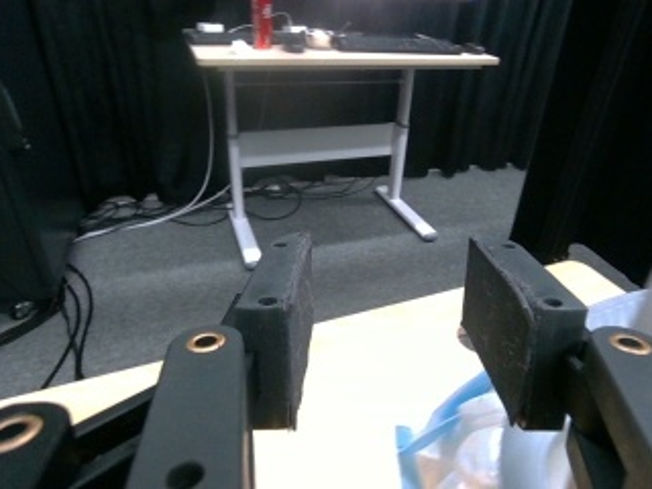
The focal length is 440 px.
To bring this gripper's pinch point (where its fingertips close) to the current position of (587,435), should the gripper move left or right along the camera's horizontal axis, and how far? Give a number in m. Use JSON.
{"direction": "right", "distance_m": 0.026}

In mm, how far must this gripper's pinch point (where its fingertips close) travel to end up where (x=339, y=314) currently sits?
1358

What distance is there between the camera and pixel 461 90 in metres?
2.156

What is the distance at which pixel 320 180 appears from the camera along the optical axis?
2228 mm

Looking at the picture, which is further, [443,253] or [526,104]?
[526,104]

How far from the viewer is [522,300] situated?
0.251ft

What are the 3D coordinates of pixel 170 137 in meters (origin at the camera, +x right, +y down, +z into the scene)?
(-0.644, -0.444, 1.866)

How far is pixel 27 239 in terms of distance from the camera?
126.4 cm

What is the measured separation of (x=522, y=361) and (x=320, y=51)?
1442 mm

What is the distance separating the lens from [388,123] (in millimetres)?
1965

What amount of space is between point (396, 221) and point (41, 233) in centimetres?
131.7

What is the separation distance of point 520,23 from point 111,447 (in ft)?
8.274

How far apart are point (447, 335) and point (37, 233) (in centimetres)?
125.5

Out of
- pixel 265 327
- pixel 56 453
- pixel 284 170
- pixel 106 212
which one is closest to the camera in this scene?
pixel 56 453

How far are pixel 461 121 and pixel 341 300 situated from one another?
1276 mm

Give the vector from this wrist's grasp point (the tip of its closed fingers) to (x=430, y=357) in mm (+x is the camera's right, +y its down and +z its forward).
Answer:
(99, 115, 362)

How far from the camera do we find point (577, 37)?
1.228m

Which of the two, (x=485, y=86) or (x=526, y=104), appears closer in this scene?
(x=485, y=86)

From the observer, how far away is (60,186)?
62.62 inches

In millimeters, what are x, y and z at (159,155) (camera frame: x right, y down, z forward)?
(-699, -375, 1901)

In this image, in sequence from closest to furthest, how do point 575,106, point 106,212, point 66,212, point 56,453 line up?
point 56,453
point 575,106
point 66,212
point 106,212

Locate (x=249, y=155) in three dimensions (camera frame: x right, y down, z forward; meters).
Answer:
(-0.304, -0.356, 1.796)

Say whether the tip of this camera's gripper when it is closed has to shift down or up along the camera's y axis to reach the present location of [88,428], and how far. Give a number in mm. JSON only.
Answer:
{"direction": "down", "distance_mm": 18}

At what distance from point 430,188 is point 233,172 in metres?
1.046

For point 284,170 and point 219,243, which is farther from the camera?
point 284,170

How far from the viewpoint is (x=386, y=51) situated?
1443 mm

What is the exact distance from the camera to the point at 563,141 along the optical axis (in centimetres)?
138.2
